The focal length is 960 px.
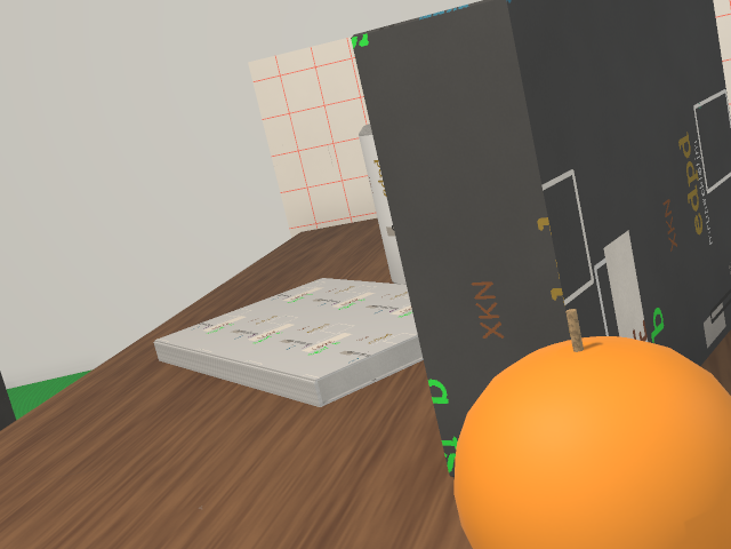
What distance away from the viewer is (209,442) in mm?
435

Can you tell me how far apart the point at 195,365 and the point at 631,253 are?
0.297 metres

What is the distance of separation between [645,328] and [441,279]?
0.082 meters

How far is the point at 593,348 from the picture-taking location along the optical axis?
23.2cm

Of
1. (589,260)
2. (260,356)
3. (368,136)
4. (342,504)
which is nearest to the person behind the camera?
(589,260)

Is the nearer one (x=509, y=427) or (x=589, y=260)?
(x=509, y=427)

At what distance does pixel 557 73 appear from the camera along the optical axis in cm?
29.9

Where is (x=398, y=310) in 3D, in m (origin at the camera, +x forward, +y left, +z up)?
(0.534, -0.018, -0.020)

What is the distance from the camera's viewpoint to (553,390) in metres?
0.219

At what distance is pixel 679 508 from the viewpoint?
203 mm

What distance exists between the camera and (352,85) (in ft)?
3.089

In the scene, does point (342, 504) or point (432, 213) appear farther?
point (342, 504)

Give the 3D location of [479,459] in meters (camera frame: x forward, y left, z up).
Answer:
(0.225, -0.027, -0.043)

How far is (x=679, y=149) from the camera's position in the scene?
0.381 metres

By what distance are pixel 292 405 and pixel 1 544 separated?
14.3 cm

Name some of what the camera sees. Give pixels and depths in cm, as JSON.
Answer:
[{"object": "book", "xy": [305, 341], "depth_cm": 51.5}]

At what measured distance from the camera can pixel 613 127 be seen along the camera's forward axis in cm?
33.1

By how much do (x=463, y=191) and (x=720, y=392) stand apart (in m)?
0.109
